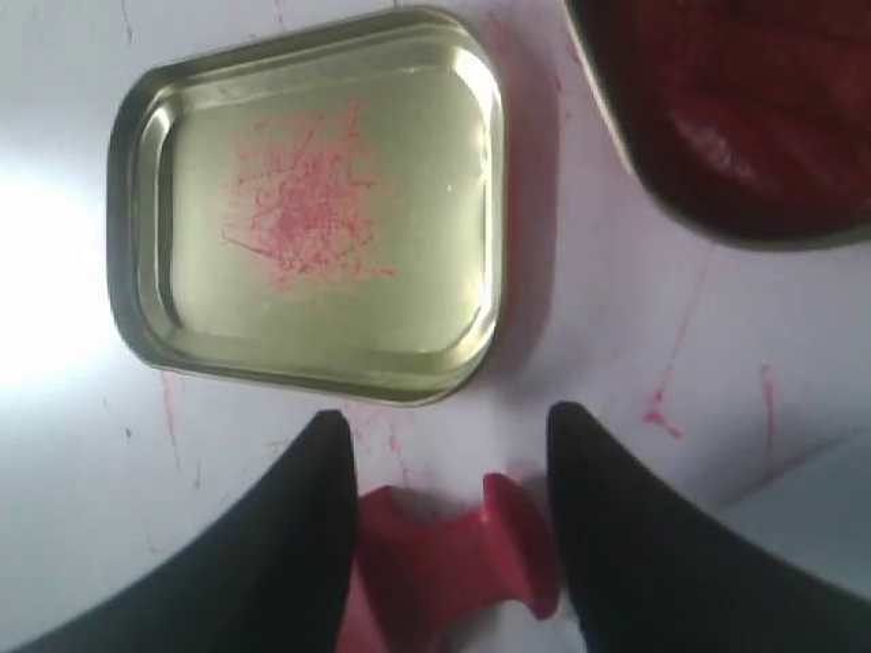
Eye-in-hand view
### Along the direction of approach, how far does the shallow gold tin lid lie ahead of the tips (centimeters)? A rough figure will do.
8 cm

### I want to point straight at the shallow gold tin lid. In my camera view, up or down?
up

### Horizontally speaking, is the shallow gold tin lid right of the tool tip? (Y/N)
N

